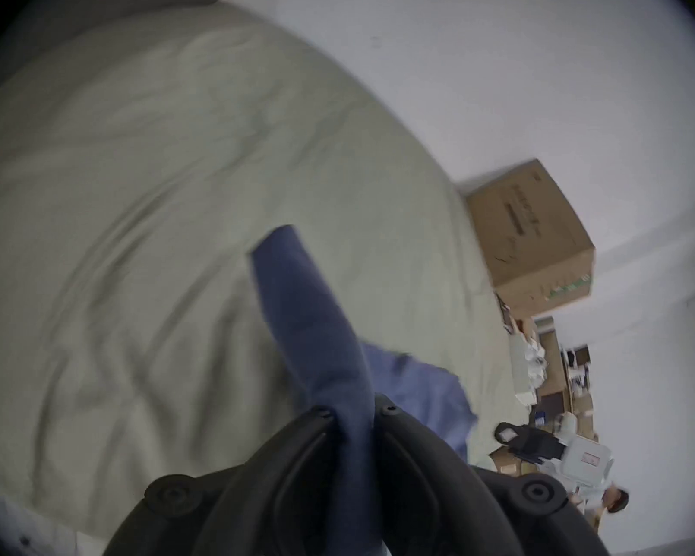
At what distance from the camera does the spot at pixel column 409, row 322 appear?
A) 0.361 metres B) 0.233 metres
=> A
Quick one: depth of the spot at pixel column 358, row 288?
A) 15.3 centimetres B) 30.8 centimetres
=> B
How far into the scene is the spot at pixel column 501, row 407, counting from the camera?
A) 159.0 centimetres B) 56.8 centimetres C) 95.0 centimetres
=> B
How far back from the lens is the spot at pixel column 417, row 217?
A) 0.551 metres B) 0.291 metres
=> A
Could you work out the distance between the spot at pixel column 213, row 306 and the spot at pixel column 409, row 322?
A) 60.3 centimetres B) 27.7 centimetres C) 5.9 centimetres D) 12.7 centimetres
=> B
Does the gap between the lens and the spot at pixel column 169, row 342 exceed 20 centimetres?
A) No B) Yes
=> A
